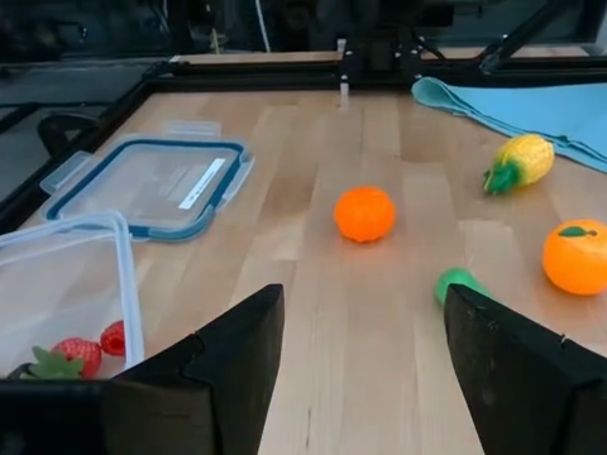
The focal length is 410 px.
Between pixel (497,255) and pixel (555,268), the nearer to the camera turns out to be pixel (555,268).
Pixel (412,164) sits 0.447 m from the camera.
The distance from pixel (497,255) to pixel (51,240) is 0.345 m.
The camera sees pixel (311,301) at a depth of 0.314 m.
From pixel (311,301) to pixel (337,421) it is 0.094 m.
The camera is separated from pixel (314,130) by 0.525 m.
